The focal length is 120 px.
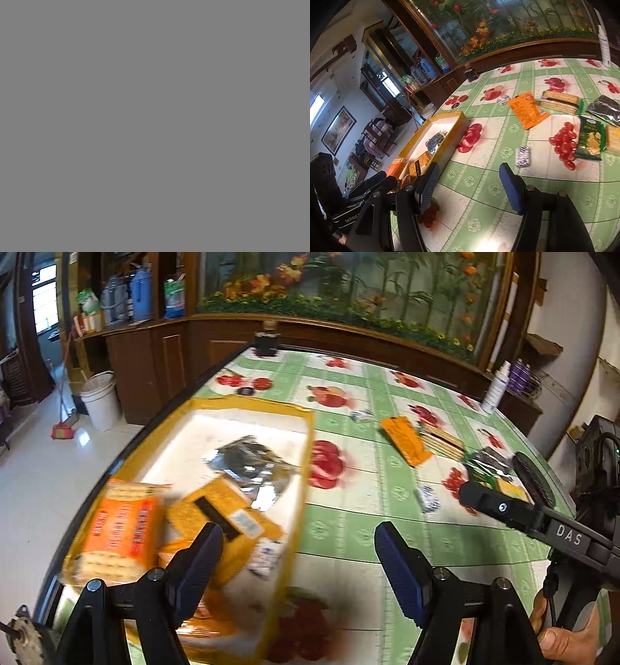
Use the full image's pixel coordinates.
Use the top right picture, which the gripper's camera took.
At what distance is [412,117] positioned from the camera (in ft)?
11.771

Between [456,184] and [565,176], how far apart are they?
0.611 feet

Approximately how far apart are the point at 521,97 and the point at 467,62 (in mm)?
1183

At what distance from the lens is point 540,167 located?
0.152 metres

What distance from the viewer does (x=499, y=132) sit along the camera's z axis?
24.6 centimetres

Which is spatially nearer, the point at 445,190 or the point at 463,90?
the point at 445,190

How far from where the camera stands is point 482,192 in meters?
0.175

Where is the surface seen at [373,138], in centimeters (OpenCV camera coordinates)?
(-240.5, 12.7, 232.3)

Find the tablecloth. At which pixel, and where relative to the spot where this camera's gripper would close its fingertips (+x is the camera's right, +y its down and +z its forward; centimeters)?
(484, 194), offset (2.5, 6.0, 4.3)

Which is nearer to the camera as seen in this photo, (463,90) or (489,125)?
(489,125)

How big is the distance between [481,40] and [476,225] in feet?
4.451

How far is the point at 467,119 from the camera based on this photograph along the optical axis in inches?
13.37

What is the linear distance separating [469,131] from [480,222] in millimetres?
209

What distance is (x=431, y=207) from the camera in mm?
198

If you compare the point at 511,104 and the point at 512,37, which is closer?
the point at 511,104

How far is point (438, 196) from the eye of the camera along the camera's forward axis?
209 mm

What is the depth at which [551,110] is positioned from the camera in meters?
0.204

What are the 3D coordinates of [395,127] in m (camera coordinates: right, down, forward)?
(-2.750, -0.206, 3.901)
